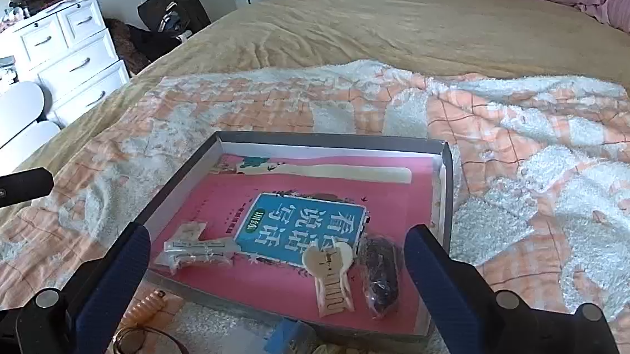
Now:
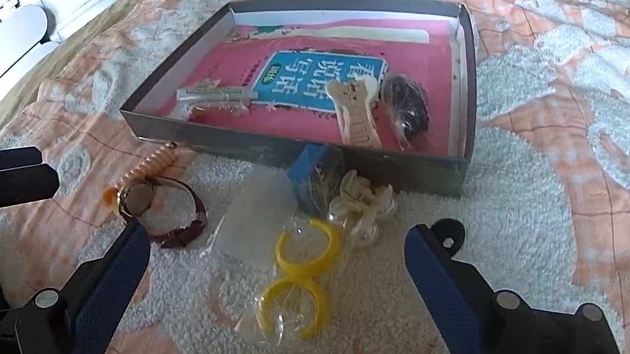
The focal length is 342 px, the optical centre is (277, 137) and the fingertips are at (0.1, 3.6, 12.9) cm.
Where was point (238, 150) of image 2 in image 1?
[221, 307]
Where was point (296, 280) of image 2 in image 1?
out of view
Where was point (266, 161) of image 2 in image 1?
[246, 325]
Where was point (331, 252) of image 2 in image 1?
out of view
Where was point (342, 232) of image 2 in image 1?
out of view
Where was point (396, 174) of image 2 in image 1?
[364, 342]
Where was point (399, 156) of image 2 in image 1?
[368, 333]
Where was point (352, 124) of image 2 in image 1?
[327, 292]
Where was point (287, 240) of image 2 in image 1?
out of view
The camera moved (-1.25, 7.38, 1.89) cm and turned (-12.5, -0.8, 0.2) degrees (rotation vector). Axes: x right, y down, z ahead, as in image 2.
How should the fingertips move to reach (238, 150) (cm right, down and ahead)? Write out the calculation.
Same point in image 1: (221, 307)
Lens distortion: too large to triangulate
Depth by eye ≈ 26.5 cm
Right of the camera = (x − centre x) × depth ÷ focal length = (238 − 277) × 26.5 ÷ 342 = -3.0 cm
Down from the camera = (y − centre y) × depth ÷ focal length = (150 − 137) × 26.5 ÷ 342 = 1.0 cm
Offset = (right, down, depth) − fingertips = (-3.0, 1.0, 26.5) − (0.1, 3.6, 12.9) = (-3.1, -2.6, 13.6) cm
If I closed now, would that point be between the fingertips? no
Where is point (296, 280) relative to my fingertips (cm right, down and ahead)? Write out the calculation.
Same point in image 1: out of view, so can't triangulate
Depth by eye ≈ 17.2 cm
Right of the camera ≈ 1.0 cm
Down from the camera ≈ 7.7 cm
Offset = (right, down, depth) − fingertips = (1.0, 7.7, 17.2) − (0.1, 3.6, 12.9) = (0.9, 4.1, 4.3) cm
If I closed now, would that point be between the fingertips? no
